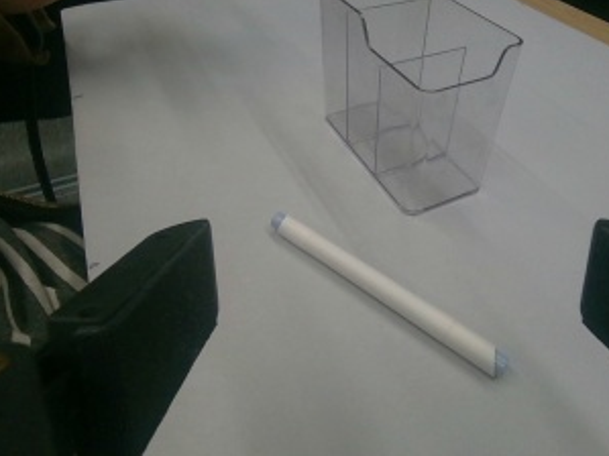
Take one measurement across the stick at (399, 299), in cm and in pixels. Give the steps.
Real span: about 14.7 cm
Opposite edges: (273, 215), (506, 370)
Span in the image = sqrt((506 - 273)^2 + (370 - 215)^2) = 280 px
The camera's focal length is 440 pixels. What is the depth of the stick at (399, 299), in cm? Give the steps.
Distance from the camera = focal length * real span / span in the image = 440 * 14.7 / 280 = 23.1 cm
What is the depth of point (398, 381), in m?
0.201
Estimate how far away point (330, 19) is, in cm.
28.0
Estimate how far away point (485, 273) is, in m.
0.247
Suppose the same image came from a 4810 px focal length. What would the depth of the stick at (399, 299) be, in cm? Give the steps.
Distance from the camera = focal length * real span / span in the image = 4810 * 14.7 / 280 = 252.5 cm
